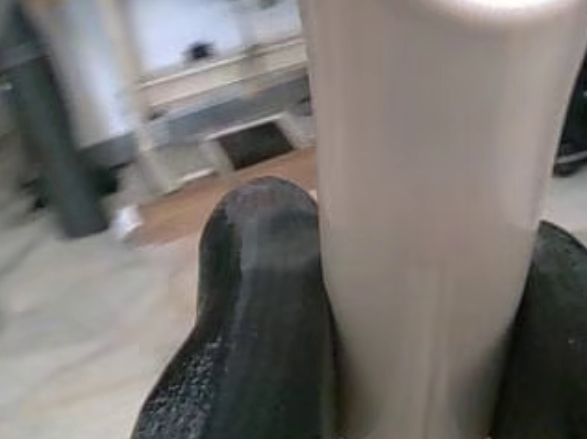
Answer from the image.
[request] Please estimate how far the spot at pixel (349, 217) lies from the spot at pixel (476, 262).
a: 2.5 centimetres
b: 1.2 centimetres
[reply] b
[request] Give an estimate of the distance between the spot at pixel (554, 245) and the spot at pixel (524, 262). Use centimeters.
[reply] 1.1 centimetres
[request] Is the spot at pixel (524, 262) more than 16 centimetres from where the picture was taken?
a: No
b: Yes
[reply] a
